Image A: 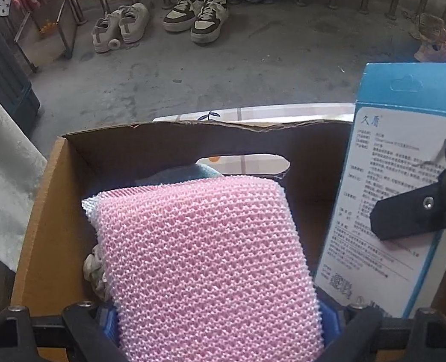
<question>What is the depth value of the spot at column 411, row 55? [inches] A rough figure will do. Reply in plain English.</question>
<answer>The range from the camera to the spot at column 411, row 55 is 44 inches.</answer>
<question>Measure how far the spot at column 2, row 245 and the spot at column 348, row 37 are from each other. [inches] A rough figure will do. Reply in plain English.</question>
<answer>A straight line from the spot at column 2, row 245 to the spot at column 348, row 37 would be 55 inches long.</answer>
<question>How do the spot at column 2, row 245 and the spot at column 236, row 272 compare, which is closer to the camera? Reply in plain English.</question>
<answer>Depth-wise, of the spot at column 2, row 245 and the spot at column 236, row 272, the nearer is the spot at column 236, row 272.</answer>
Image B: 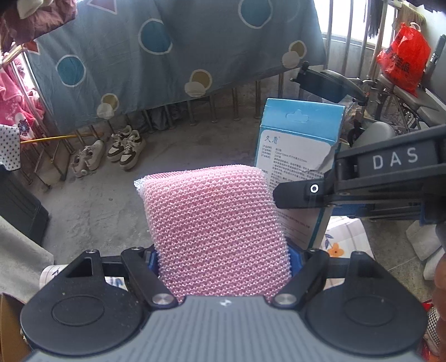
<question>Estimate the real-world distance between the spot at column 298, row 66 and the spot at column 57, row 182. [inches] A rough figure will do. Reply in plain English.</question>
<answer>The spot at column 298, row 66 and the spot at column 57, row 182 are 75 inches apart.</answer>
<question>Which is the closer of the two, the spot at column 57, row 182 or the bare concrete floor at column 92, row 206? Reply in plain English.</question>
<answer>In the comparison between the spot at column 57, row 182 and the bare concrete floor at column 92, row 206, the closer to the camera is the bare concrete floor at column 92, row 206.</answer>
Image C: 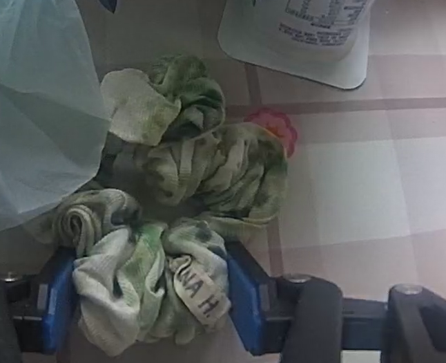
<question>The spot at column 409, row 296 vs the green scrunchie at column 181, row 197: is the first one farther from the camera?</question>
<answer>No.</answer>
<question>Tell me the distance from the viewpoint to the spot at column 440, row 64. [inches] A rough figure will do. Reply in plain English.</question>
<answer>The distance between the lens and the spot at column 440, row 64 is 9 inches.</answer>
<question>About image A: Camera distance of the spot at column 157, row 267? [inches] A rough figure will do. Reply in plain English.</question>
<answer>The spot at column 157, row 267 sits 4 inches from the camera.</answer>
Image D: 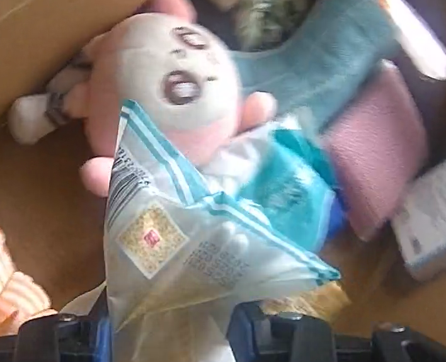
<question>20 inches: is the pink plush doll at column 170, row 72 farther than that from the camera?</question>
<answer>No.</answer>
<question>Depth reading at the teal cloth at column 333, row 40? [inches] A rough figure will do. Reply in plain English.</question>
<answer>The teal cloth at column 333, row 40 is at a depth of 12 inches.</answer>
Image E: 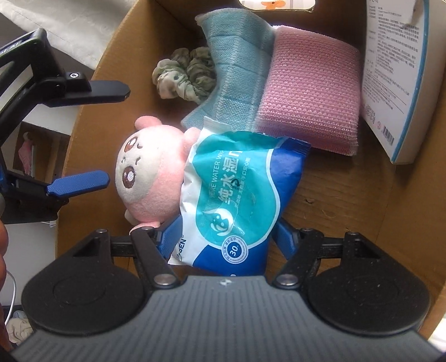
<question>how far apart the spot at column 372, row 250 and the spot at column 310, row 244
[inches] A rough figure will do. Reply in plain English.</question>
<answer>The real-world distance between the spot at column 372, row 250 and the spot at column 310, row 244 is approximately 1 inch.</answer>
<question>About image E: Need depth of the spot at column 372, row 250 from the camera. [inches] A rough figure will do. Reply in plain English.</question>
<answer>Relative to the camera, the spot at column 372, row 250 sits at a depth of 3 inches.</answer>
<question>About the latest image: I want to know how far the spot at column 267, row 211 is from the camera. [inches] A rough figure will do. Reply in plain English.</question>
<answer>The distance between the lens and the spot at column 267, row 211 is 4 inches.</answer>
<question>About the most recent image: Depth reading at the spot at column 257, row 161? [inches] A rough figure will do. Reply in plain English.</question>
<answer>In camera coordinates, the spot at column 257, row 161 has a depth of 5 inches.</answer>
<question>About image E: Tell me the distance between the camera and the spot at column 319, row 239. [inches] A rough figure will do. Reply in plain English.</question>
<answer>From the look of it, the spot at column 319, row 239 is 3 inches from the camera.</answer>
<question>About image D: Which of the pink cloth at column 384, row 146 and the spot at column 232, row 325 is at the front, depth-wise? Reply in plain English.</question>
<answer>For the pink cloth at column 384, row 146 versus the spot at column 232, row 325, closer to the camera is the spot at column 232, row 325.</answer>
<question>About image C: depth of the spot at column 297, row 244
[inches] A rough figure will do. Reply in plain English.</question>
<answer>The camera depth at the spot at column 297, row 244 is 8 inches.</answer>
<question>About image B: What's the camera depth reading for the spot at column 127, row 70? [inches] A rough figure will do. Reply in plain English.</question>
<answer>Seen from the camera, the spot at column 127, row 70 lies at a depth of 40 inches.</answer>
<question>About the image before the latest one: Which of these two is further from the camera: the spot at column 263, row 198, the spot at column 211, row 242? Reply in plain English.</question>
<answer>Of the spot at column 263, row 198 and the spot at column 211, row 242, the one farther from the camera is the spot at column 263, row 198.</answer>
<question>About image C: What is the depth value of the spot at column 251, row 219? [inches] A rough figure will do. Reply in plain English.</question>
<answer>The spot at column 251, row 219 is at a depth of 7 inches.</answer>
